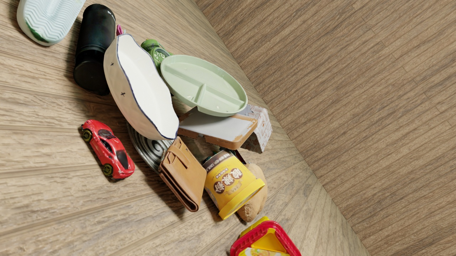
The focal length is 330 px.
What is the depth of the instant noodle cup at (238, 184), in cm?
71.6
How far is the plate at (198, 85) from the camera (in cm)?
80.2
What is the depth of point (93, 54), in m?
0.608
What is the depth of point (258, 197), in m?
0.831
